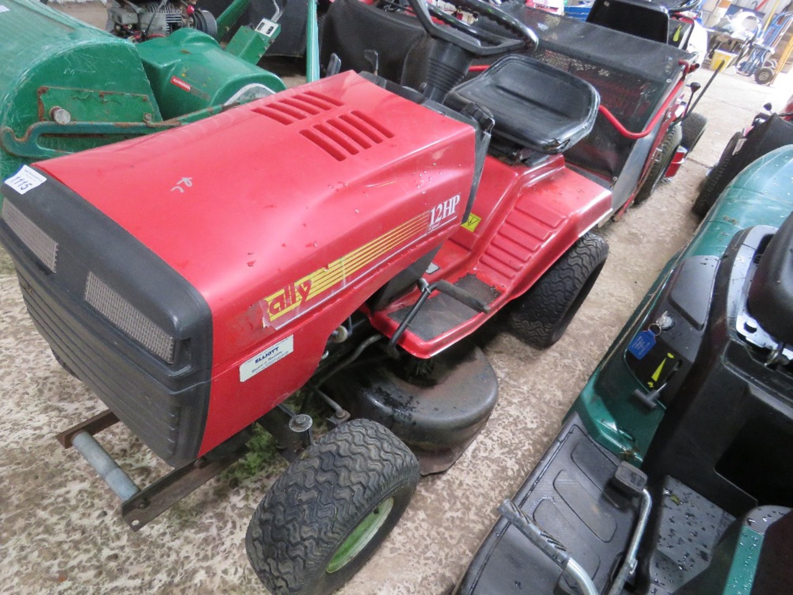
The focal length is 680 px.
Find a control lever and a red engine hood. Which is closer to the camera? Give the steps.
Control lever: pixel (423, 298), depth ≈ 150.6 cm
Red engine hood: pixel (278, 189), depth ≈ 116.6 cm
Depths: 116.6 < 150.6
Closer to the camera: red engine hood
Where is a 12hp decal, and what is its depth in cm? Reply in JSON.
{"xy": [351, 266], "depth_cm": 125.4}
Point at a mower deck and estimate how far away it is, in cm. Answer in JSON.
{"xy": [425, 402], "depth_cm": 160.8}
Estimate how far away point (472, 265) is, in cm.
185.6
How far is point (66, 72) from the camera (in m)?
1.785
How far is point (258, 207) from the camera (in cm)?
113.0
